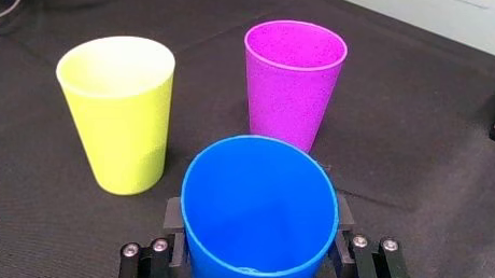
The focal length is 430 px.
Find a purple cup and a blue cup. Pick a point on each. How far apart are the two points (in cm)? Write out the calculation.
Purple cup: at (295, 58), depth ~ 30.5 cm
Blue cup: at (259, 202), depth ~ 18.7 cm
Gap across the image ~ 7.8 cm
Depth gap = 30.5 - 18.7 = 11.8 cm
Total distance = sqrt(gap across the image**2 + depth gap**2) = sqrt(7.8**2 + 11.8**2) = 14.1 cm
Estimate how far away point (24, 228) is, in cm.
23.7
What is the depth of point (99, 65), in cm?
25.5
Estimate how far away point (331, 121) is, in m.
0.332
